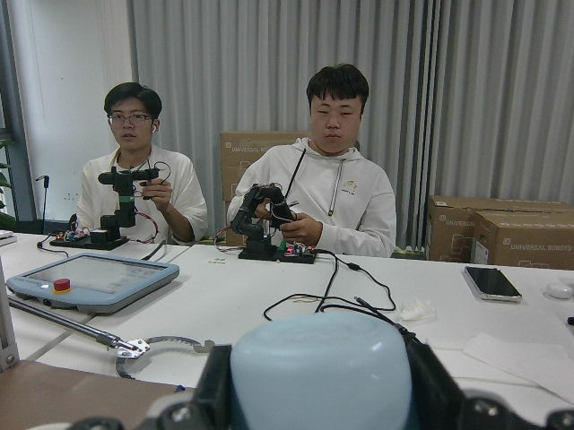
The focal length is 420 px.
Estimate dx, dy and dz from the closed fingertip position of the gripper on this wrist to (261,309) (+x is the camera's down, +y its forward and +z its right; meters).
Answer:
(0.126, 0.649, -0.065)

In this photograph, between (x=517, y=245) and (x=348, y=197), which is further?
(x=517, y=245)

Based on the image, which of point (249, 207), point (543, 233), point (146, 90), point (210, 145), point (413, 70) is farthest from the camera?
point (210, 145)

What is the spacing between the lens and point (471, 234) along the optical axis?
2790 millimetres

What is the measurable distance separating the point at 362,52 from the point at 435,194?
1210 millimetres

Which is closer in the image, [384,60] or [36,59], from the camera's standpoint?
[384,60]

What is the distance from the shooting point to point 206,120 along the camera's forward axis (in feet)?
11.136

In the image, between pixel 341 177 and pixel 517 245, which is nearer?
pixel 341 177

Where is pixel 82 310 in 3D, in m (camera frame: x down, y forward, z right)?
(0.178, 0.778, -0.384)

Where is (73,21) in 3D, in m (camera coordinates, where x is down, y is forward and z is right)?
(-1.565, 3.359, -1.738)

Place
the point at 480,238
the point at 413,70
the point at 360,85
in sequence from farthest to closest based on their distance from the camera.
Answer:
the point at 413,70 → the point at 480,238 → the point at 360,85

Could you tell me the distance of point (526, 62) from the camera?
2.892 m

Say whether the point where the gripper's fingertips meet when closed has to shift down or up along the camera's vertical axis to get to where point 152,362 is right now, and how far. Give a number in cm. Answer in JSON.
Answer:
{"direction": "down", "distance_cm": 16.8}

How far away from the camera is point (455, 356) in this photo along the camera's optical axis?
0.653 m

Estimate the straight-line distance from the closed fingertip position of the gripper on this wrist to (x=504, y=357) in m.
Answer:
0.610

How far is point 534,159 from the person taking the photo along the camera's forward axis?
3.028m

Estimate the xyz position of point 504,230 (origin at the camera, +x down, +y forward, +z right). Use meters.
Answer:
(0.088, 2.339, 1.210)

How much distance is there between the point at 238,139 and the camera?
2.915 meters

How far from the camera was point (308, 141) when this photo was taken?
4.968 feet

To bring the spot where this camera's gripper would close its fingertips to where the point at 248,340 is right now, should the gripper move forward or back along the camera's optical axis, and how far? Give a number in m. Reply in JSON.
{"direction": "back", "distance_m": 0.021}

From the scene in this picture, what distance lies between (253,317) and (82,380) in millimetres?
347

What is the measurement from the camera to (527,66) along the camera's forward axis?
2.903m

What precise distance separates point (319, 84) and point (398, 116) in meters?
1.992

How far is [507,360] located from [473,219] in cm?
230.8

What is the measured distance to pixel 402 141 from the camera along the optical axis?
125.41 inches

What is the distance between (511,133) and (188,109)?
8.085 feet

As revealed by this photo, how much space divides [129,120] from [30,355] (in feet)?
3.284
